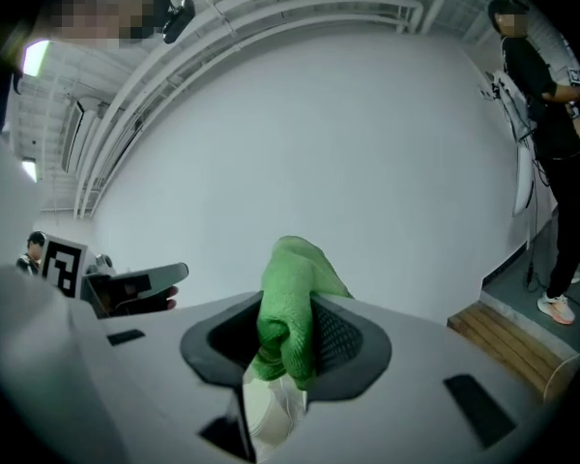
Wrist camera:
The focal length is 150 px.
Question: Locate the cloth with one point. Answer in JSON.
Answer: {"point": [288, 304]}

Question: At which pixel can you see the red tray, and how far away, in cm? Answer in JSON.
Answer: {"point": null, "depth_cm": null}

